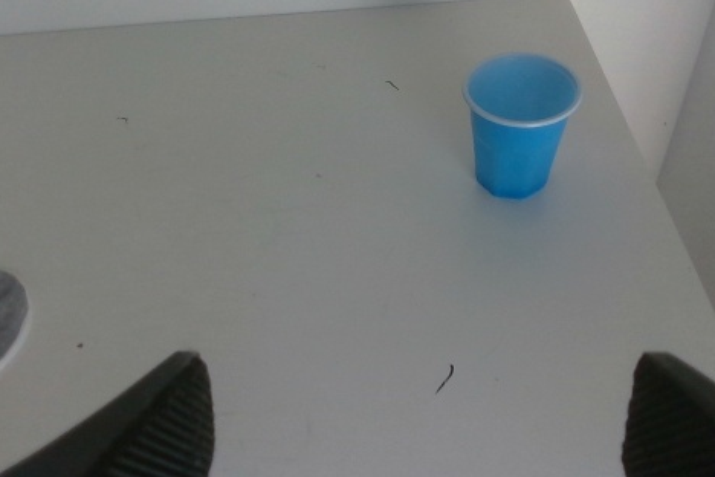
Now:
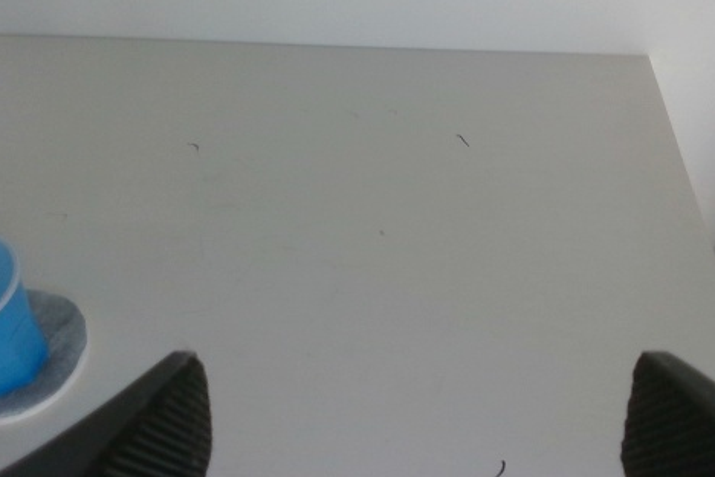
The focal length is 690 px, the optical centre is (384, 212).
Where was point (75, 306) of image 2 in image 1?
[14, 277]
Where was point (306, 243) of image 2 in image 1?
[244, 196]
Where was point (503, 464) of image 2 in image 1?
[451, 368]
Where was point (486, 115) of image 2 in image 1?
[413, 60]
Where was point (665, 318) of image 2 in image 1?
[598, 224]
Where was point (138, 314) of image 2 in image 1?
[79, 279]
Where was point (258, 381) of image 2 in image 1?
[206, 326]
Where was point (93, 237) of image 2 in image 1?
[28, 213]
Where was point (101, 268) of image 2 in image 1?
[38, 241]
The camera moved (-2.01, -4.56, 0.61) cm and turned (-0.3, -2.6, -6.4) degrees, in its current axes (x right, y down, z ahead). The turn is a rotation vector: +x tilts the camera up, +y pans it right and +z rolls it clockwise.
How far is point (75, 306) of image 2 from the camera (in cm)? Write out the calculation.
Match in image 1: (14, 277)
Lens distortion: small
Corrected for the turn = (14, 277) rotated by (0.3, 2.6, 6.4) degrees = (49, 233)
Parallax in y = 233 - 306 = -73 px
Pixels from centre = 233 - 212 = 21 px
Depth = (focal length * move down - pixels from centre * move ahead) / parallax = (690 * (-4.56) - 21 * 0.61) / (-73) = (-3146.4 - 12.81) / (-73) = -3159.21 / (-73) = 43.3 cm
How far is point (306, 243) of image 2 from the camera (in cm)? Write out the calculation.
Match in image 1: (244, 196)
Lens distortion: small
Corrected for the turn = (244, 196) rotated by (0.3, 2.6, 6.4) degrees = (279, 179)
Parallax in y = 179 - 243 = -64 px
Pixels from centre = 179 - 212 = -33 px
Depth = (focal length * move down - pixels from centre * move ahead) / parallax = (690 * (-4.56) - (-33) * 0.61) / (-64) = (-3146.4 - (-20.13)) / (-64) = -3126.27 / (-64) = 48.8 cm
